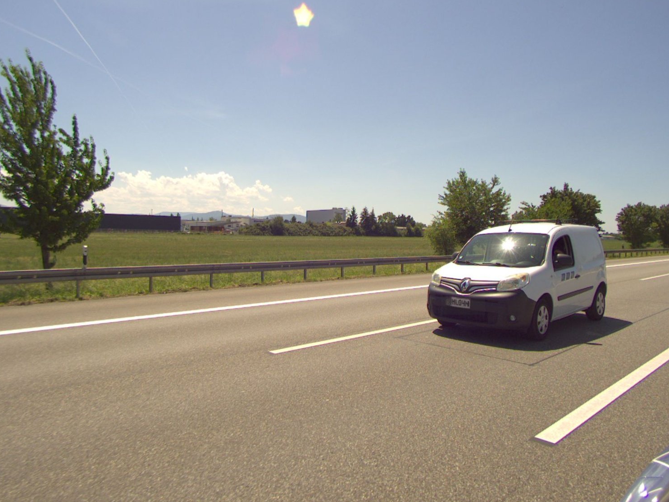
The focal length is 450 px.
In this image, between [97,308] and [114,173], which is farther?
[114,173]

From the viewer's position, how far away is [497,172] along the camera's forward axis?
3622 centimetres

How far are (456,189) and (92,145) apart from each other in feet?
84.9

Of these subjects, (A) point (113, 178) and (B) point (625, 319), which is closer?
(B) point (625, 319)

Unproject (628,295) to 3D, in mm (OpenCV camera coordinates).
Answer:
(7753, 1137, 12335)

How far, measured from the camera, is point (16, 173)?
14526mm

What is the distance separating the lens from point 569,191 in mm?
49384

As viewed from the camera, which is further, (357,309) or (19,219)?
(19,219)

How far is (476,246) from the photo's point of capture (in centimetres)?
859

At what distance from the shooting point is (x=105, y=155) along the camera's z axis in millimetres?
16838

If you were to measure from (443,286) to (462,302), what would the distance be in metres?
0.45

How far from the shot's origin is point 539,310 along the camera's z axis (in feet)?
22.4

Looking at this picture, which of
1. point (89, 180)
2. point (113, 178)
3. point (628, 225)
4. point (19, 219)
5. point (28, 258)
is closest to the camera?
point (19, 219)

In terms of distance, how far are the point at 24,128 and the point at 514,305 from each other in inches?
636

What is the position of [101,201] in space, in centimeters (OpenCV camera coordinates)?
(-902, -183, 1680)

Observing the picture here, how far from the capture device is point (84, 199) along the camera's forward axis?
16973 mm

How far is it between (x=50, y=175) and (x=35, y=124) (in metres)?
2.39

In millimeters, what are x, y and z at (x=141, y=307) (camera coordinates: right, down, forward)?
(-4258, 1197, 9650)

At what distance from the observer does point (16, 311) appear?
9.02 metres

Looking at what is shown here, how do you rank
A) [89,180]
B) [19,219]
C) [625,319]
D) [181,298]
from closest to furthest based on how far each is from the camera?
1. [625,319]
2. [181,298]
3. [19,219]
4. [89,180]

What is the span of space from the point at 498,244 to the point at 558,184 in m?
46.3

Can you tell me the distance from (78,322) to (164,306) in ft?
6.45

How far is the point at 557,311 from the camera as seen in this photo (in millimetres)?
7231
